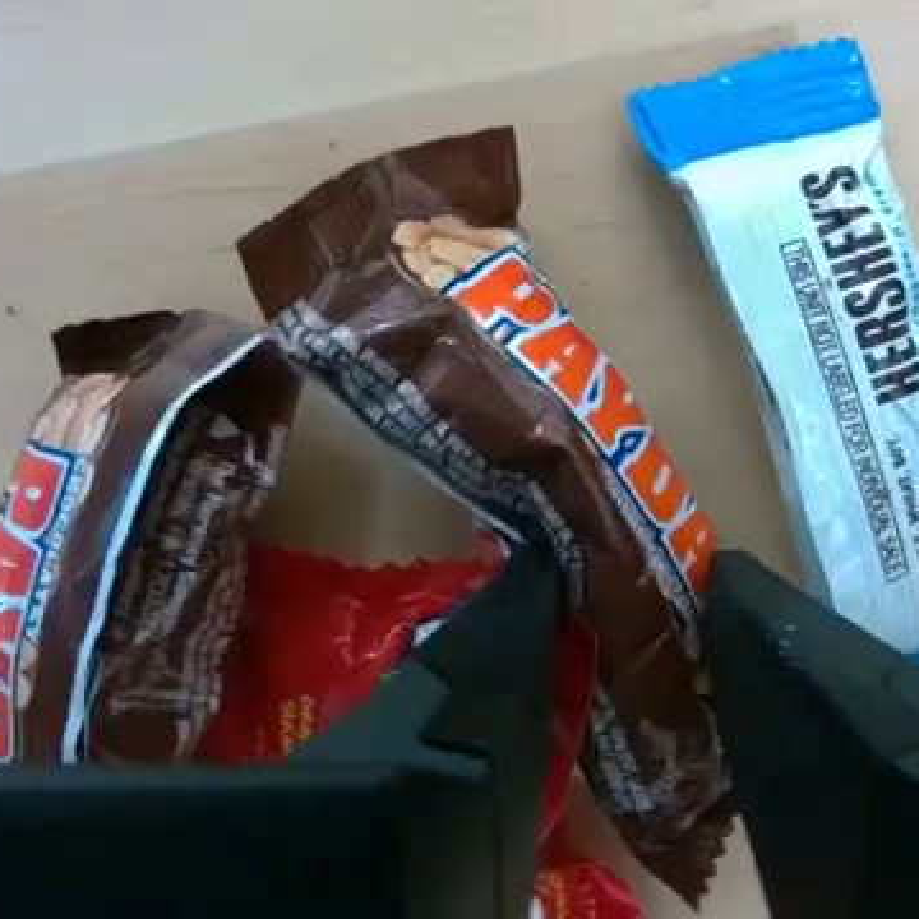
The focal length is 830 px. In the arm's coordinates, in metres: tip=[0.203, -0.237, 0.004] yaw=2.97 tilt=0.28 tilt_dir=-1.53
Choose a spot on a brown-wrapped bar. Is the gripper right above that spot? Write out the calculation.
Brown-wrapped bar: pixel (522, 460)
Going straight down, the gripper lands at: (649, 594)
Error right in the picture ≈ -0.015 m
Error up in the picture ≈ 0.020 m
Picture right, in the arm's axes = (cos(yaw), sin(yaw)) = (cos(2.97), sin(2.97)) = (-0.985, 0.171)
Picture up, in the arm's axes = (-sin(yaw), cos(yaw)) = (-0.171, -0.985)
Move = error right · picture right + error up · picture up = -0.015 · (-0.985, 0.171) + 0.020 · (-0.171, -0.985) = (0.011, -0.022) m
Target = tip + move = (0.203, -0.237) + (0.011, -0.022) = (0.214, -0.259) m
Length of the move = √(0.011² + (-0.022)²) = 0.025 m
Lined up (within 0.02 m)? 0.025 ≥ 0.02, so no
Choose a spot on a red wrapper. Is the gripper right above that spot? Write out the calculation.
Red wrapper: pixel (333, 670)
Going straight down, the gripper lands at: (649, 594)
Error right in the picture ≈ -0.041 m
Error up in the picture ≈ -0.009 m
Picture right, in the arm's axes = (cos(yaw), sin(yaw)) = (cos(2.97), sin(2.97)) = (-0.985, 0.171)
Picture up, in the arm's axes = (-sin(yaw), cos(yaw)) = (-0.171, -0.985)
Move = error right · picture right + error up · picture up = -0.041 · (-0.985, 0.171) + (-0.009) · (-0.171, -0.985) = (0.042, 0.002) m
Target = tip + move = (0.203, -0.237) + (0.042, 0.002) = (0.245, -0.235) m
Length of the move = √(0.042² + 0.002²) = 0.042 m
Lined up (within 0.02 m)? 0.042 ≥ 0.02, so no
